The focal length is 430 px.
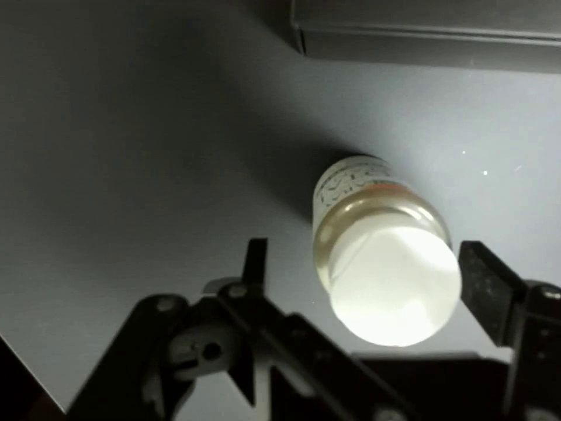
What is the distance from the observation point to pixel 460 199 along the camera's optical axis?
227 millimetres

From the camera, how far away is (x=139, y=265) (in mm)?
251

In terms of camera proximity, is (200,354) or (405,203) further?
(405,203)

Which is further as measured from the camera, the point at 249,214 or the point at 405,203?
the point at 249,214

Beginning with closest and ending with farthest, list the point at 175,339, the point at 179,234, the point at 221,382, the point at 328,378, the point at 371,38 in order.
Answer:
1. the point at 328,378
2. the point at 175,339
3. the point at 371,38
4. the point at 179,234
5. the point at 221,382

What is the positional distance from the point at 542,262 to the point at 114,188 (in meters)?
0.240

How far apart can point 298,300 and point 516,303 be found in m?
0.145

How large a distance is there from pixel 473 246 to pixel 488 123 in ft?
0.312

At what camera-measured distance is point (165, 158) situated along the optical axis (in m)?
0.232

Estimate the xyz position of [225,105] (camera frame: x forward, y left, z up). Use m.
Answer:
(0.222, 0.028, 0.054)

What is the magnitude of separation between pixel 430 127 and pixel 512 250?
3.28 inches

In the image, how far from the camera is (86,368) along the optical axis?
0.901 feet

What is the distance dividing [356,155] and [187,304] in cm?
13.7

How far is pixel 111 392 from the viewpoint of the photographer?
3.26 inches

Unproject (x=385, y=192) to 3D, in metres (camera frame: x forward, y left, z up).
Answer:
(0.148, -0.036, 0.006)

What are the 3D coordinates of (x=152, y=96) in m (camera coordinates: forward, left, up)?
(0.223, 0.066, 0.059)

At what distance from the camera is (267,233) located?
240mm

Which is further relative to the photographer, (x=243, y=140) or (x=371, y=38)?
(x=243, y=140)

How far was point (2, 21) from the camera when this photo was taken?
218 mm

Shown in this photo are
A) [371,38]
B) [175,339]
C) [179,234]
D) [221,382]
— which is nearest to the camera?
[175,339]

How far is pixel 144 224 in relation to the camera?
0.243 m

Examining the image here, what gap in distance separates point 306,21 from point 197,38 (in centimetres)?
11.2

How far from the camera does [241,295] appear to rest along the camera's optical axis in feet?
0.383
